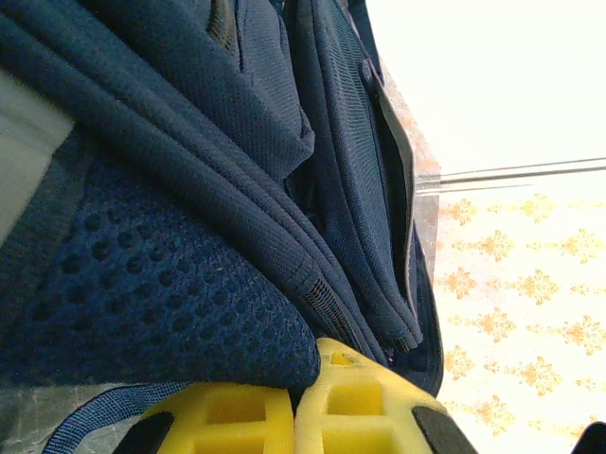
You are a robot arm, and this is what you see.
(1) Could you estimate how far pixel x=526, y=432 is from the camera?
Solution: 557 mm
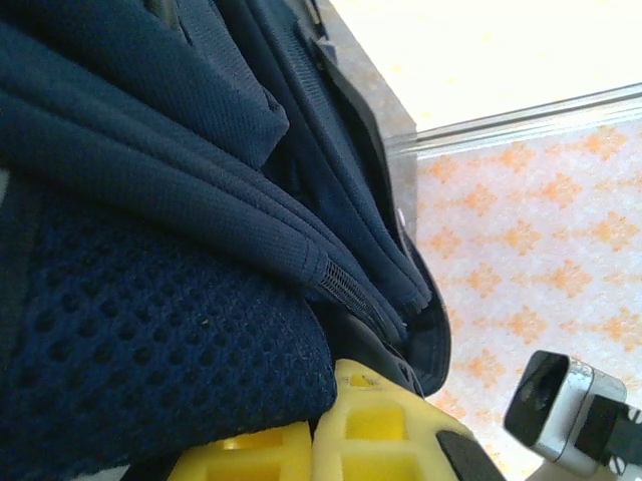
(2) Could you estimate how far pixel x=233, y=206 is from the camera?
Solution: 65 mm
